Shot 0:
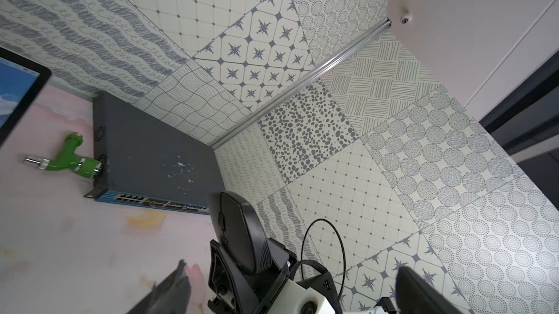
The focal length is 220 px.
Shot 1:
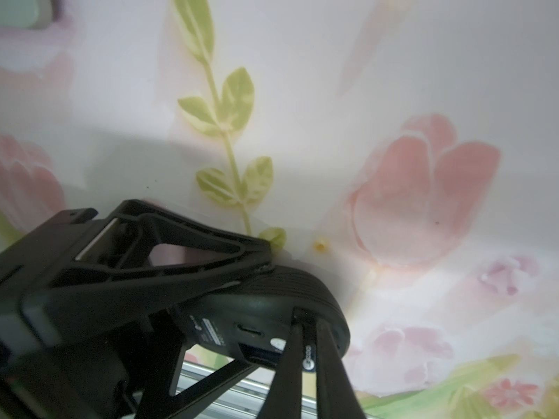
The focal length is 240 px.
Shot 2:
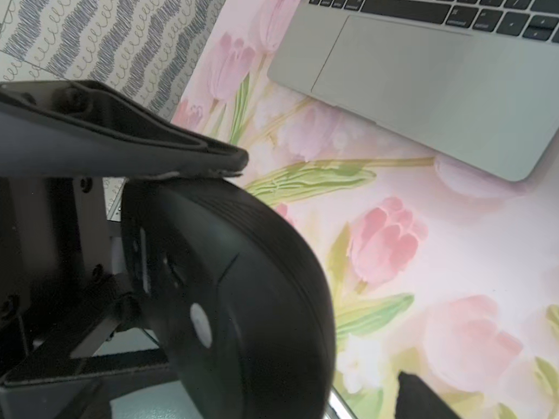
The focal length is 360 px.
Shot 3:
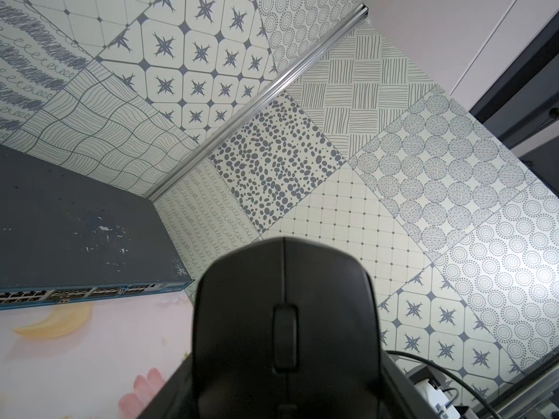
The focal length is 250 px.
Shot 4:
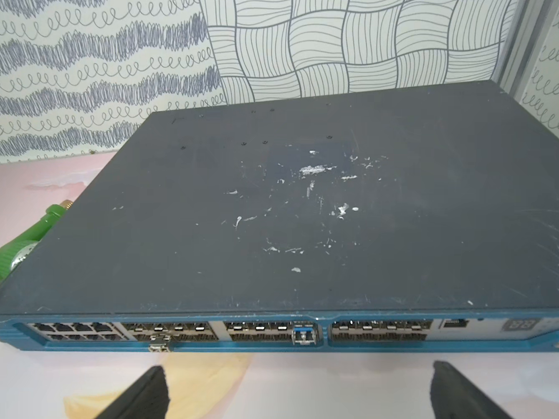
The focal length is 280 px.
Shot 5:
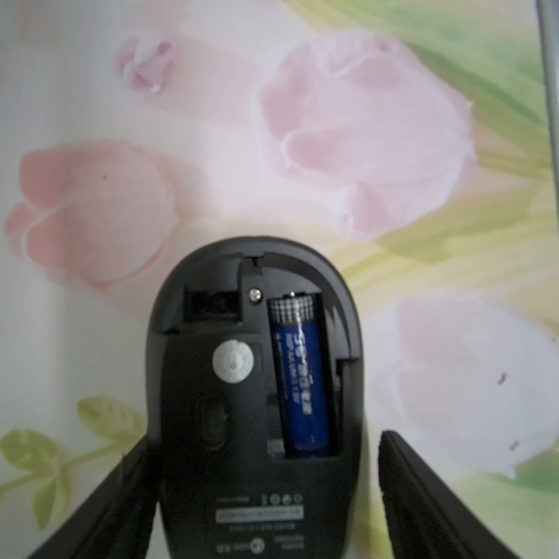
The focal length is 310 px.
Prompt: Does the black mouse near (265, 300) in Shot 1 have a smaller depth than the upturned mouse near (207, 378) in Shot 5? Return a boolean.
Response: false

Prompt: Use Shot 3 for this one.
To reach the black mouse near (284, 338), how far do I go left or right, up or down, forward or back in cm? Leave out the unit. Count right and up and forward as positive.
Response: -0.1, 2.7, -1.4

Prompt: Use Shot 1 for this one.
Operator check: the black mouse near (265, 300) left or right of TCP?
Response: left

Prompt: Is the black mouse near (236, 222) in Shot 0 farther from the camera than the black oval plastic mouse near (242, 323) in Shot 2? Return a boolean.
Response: true

